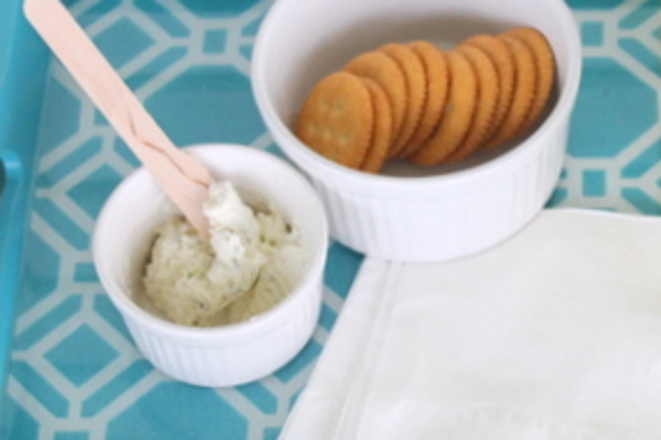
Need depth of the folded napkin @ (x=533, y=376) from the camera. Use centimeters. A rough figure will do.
78 centimetres

